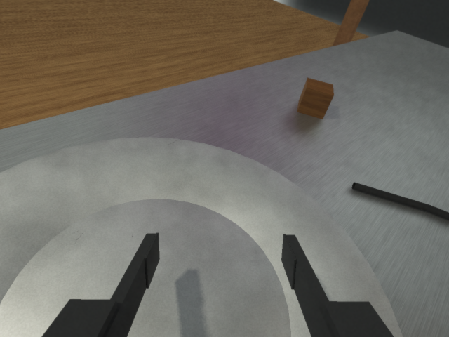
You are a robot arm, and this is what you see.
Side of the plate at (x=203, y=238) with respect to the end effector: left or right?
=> left
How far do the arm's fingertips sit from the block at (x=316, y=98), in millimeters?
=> 247
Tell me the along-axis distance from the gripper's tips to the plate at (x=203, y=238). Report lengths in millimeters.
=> 40
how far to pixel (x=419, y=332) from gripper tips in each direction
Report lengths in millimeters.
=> right: 116; down: 61; forward: 9
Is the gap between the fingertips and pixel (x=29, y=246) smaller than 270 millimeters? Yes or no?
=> yes
